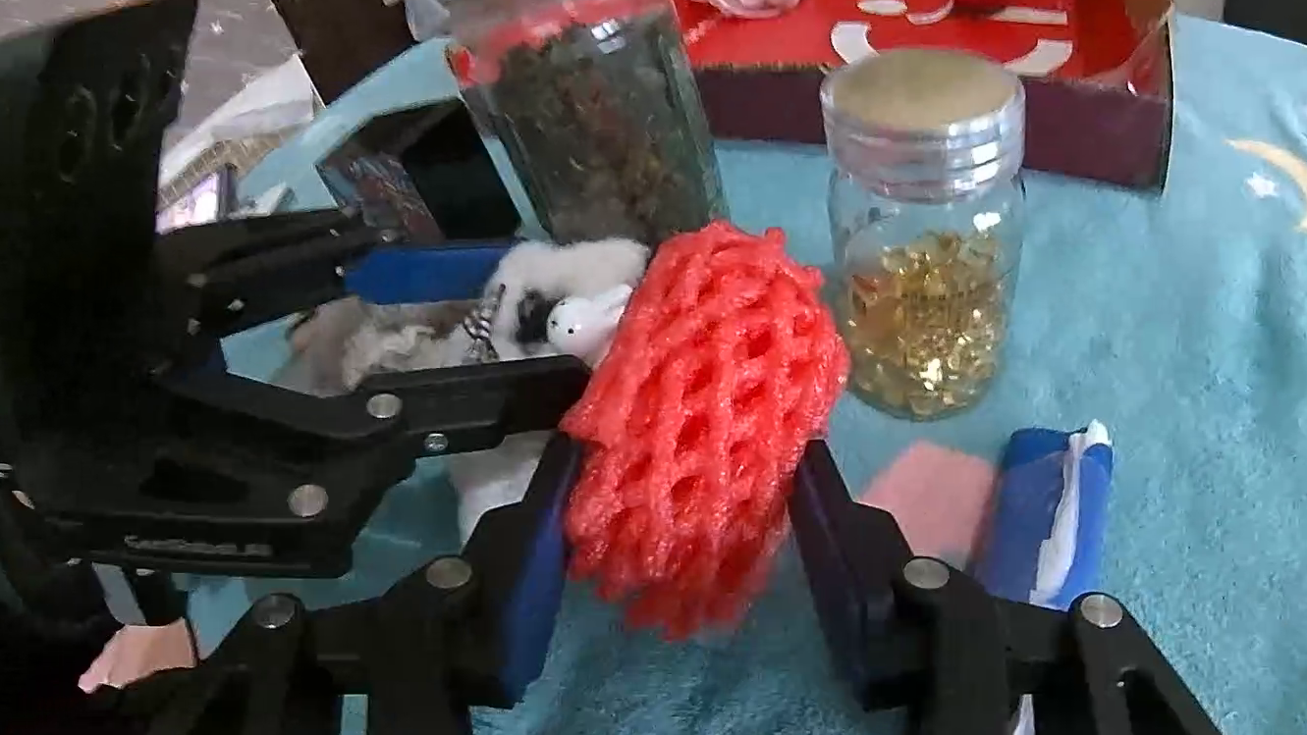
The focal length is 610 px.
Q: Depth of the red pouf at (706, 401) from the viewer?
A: 10.3 centimeters
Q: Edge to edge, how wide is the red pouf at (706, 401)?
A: 4.0 centimeters
